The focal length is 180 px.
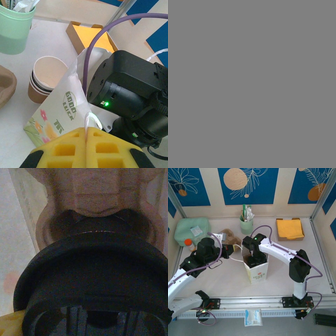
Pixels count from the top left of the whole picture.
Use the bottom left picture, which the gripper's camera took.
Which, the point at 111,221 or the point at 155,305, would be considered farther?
the point at 111,221

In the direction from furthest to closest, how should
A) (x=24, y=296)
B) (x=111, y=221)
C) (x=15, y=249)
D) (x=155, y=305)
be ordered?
(x=15, y=249)
(x=111, y=221)
(x=24, y=296)
(x=155, y=305)

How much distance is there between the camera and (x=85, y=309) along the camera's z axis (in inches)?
2.55

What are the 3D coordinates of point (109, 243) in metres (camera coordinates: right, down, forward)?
(0.011, -0.004, 0.076)

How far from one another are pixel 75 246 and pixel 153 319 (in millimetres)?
45

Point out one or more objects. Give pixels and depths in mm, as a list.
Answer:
- carrier pocket (56, 225): 137 mm

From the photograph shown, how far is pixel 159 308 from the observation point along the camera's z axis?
0.210 feet

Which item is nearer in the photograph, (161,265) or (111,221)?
(161,265)

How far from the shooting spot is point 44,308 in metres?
0.069

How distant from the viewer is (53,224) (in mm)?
136

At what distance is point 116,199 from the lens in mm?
115

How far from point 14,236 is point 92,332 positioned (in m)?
0.157

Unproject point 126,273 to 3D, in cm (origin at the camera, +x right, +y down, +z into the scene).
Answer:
(1.8, 0.9, 7.2)

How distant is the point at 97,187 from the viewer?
0.112 metres

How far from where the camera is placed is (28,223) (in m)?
0.188

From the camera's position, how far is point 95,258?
7.8 centimetres

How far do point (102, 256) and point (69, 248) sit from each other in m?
0.015
